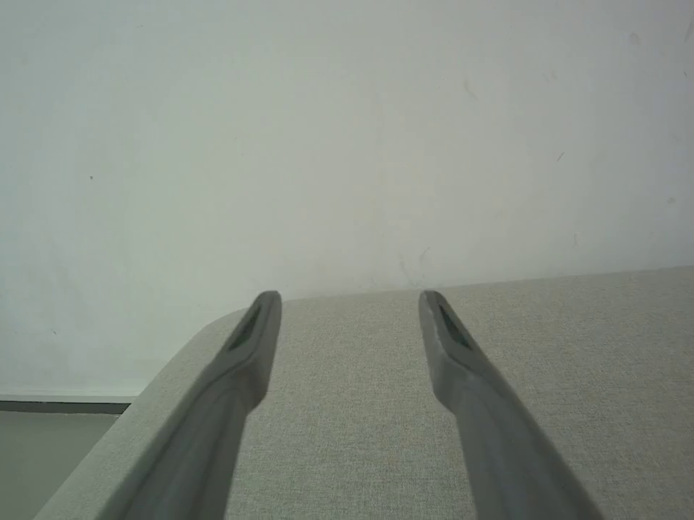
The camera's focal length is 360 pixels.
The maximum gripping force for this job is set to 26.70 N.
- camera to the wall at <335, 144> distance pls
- ~20.5 in
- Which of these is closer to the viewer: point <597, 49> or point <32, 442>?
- Point <597, 49>
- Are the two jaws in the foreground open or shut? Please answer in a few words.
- Open, with a gap between
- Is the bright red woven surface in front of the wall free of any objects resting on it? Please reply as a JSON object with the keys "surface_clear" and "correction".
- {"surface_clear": true, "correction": "The woven surface is greyish, not bright red."}
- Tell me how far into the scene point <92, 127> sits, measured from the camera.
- ~21.8 in
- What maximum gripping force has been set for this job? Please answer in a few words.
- 26.70 N
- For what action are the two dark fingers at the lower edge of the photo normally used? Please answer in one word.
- Grasping
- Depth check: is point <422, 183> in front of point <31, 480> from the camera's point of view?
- Yes
